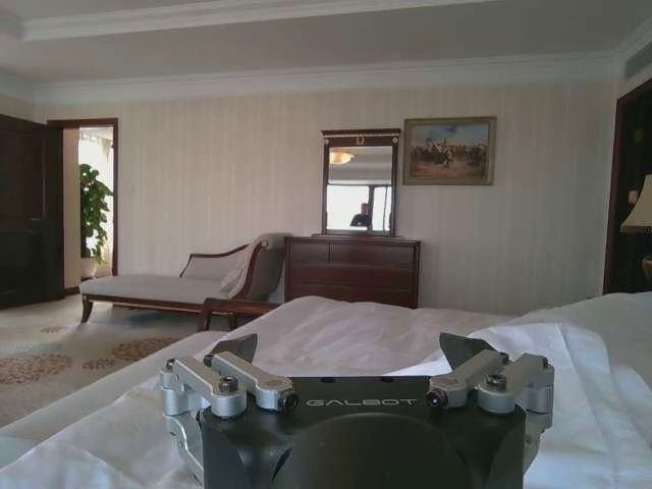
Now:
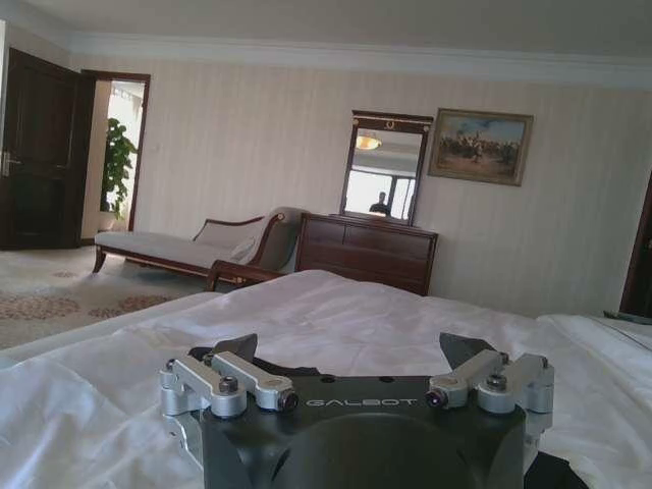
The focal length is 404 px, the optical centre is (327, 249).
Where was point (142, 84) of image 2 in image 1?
[110, 127]
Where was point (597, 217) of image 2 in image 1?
[569, 206]
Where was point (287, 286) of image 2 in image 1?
[281, 319]
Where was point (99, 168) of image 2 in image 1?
[75, 215]
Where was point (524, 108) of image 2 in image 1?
[486, 110]
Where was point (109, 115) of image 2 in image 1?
[80, 161]
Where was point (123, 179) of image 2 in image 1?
[101, 223]
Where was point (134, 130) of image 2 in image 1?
[107, 173]
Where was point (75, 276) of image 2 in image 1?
[64, 329]
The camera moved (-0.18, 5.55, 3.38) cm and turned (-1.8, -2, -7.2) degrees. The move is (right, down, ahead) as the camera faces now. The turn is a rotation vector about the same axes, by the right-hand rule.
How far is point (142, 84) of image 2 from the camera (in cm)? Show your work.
In image 1: (110, 127)
Lens distortion: small
Without the rotation = (110, 127) rotated by (1.8, 2, 7.2) degrees = (143, 90)
Parallax in y = 90 - 84 = 6 px, too small to triangulate
Estimated depth ~ 419.4 cm
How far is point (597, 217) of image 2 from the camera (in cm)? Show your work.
In image 1: (569, 206)
Lens distortion: small
Without the rotation = (569, 206) rotated by (1.8, 2, 7.2) degrees = (594, 224)
Parallax in y = 224 - 217 = 7 px, too small to triangulate
Estimated depth ~ 321.2 cm
